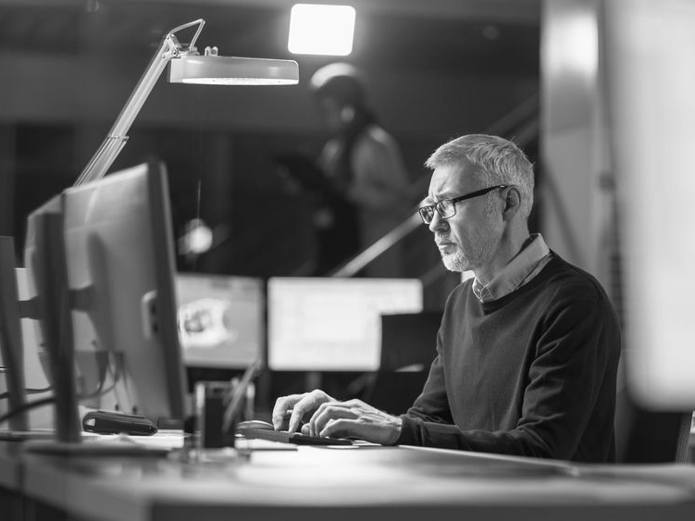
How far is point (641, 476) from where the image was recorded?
1.41 meters

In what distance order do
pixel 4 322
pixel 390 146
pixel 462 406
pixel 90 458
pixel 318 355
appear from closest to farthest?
1. pixel 90 458
2. pixel 4 322
3. pixel 462 406
4. pixel 318 355
5. pixel 390 146

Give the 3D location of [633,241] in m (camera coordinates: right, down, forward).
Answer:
(0.13, -0.01, 0.53)

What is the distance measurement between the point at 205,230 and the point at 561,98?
15.8ft

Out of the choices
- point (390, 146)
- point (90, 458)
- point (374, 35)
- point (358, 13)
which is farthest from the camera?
point (374, 35)

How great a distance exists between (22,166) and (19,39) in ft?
1.14

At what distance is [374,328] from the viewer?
5.35m

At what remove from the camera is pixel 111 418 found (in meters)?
2.31

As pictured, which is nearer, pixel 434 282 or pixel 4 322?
pixel 4 322

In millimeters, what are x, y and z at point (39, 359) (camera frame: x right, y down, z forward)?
(-605, 194, 2214)

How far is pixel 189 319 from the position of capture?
16.6 feet

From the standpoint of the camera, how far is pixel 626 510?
1.17 meters

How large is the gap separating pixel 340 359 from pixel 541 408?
3.13 metres

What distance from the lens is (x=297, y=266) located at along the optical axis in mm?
9612

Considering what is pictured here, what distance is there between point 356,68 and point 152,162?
8157 millimetres

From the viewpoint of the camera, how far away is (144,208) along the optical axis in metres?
1.60

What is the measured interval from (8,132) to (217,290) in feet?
8.01

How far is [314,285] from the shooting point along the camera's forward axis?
5345mm

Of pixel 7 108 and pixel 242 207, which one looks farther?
pixel 242 207

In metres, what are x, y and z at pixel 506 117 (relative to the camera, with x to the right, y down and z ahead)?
(1.36, -1.22, 9.65)

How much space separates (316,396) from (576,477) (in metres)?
1.00

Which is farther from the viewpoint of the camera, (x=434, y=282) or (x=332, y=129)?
(x=332, y=129)

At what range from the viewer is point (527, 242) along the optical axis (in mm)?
2621
